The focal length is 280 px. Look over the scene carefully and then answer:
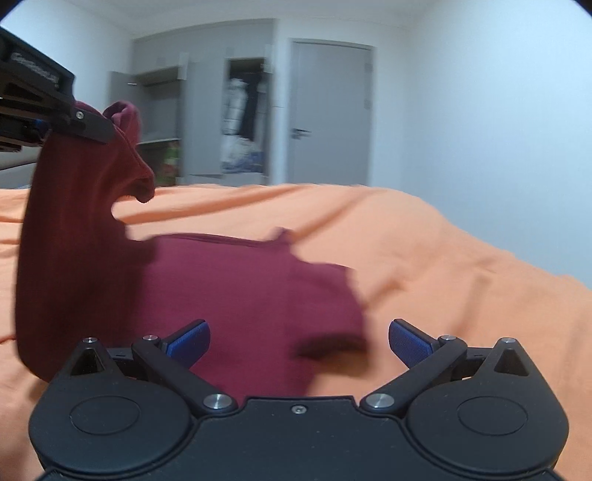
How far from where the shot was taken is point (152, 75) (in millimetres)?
2380

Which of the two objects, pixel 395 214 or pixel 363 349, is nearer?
pixel 363 349

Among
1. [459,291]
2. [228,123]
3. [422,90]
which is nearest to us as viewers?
[459,291]

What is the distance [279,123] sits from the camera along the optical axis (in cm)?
259.3

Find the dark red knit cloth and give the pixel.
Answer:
(236, 296)

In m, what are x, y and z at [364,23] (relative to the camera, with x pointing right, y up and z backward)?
(0.716, 2.545, -2.148)

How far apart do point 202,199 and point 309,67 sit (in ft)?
8.39

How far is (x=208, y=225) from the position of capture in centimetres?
47.0

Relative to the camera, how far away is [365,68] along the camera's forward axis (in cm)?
236.5

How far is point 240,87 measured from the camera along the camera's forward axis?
8.359 ft

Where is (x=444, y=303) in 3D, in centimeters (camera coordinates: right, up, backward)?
(14.1, -4.6, -23.8)

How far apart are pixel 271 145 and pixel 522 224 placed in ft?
7.76

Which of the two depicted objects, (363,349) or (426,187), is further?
(426,187)

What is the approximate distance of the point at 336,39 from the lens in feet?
7.35

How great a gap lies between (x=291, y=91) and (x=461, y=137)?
173.7 centimetres

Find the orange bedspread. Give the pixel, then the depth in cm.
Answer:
(444,259), 34.4 cm

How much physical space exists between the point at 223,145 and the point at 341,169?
127.2 cm

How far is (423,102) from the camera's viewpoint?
2070 mm

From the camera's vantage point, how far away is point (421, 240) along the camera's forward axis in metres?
0.40
